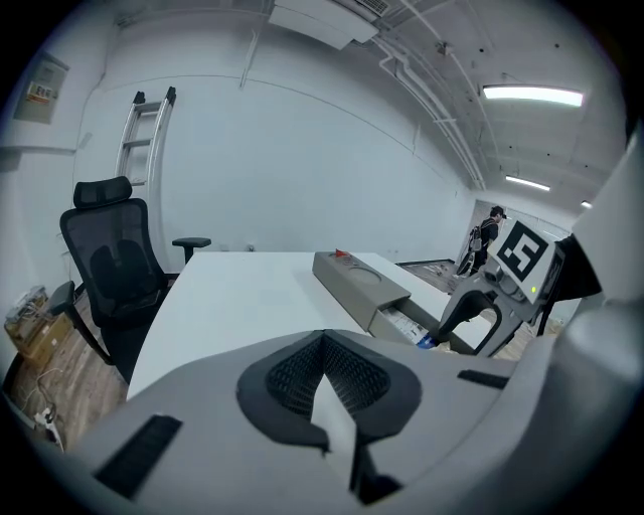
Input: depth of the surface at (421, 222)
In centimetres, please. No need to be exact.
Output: The camera sees the surface at (421, 222) at a depth of 275 cm.
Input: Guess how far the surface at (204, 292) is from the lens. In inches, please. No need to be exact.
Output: The range from the camera to the surface at (204, 292) is 11 in.
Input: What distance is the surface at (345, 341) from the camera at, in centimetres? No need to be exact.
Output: Along the camera's viewing axis, the surface at (345, 341) is 9 cm out.
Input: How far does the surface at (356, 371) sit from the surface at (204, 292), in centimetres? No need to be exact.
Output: The estimated distance from the surface at (356, 371) to the surface at (204, 292) is 35 cm.
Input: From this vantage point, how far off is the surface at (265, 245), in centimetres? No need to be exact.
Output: Seen from the camera, the surface at (265, 245) lies at a depth of 169 cm.
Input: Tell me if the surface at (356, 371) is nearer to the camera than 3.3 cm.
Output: No.
